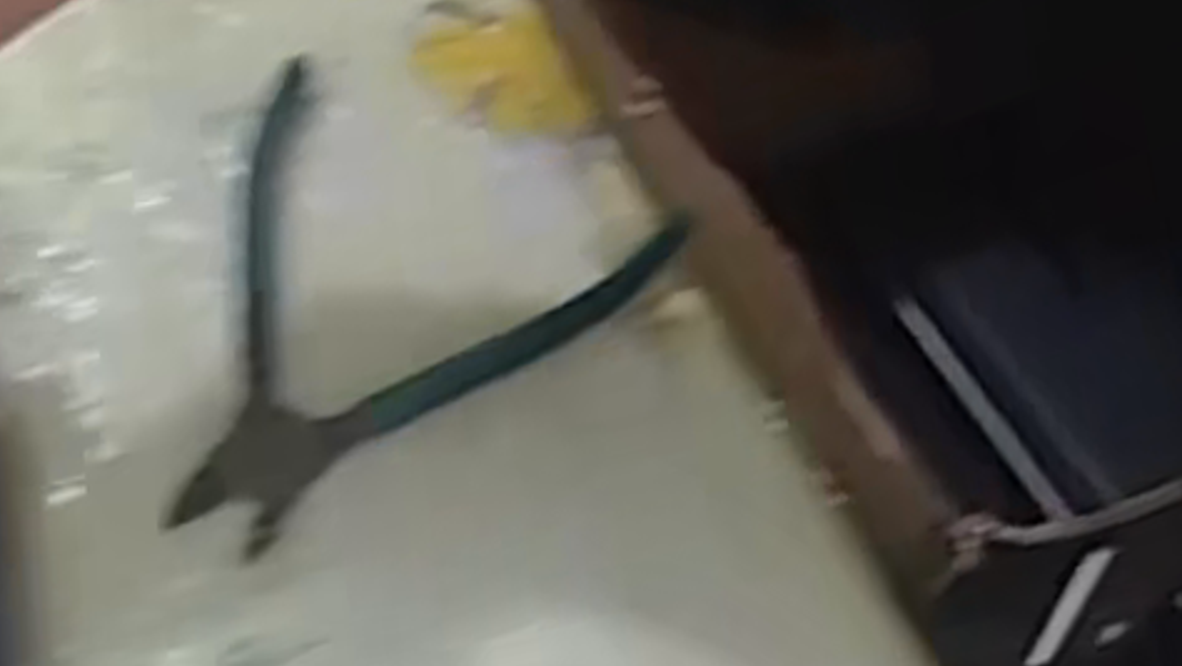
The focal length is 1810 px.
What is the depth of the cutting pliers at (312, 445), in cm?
45.0
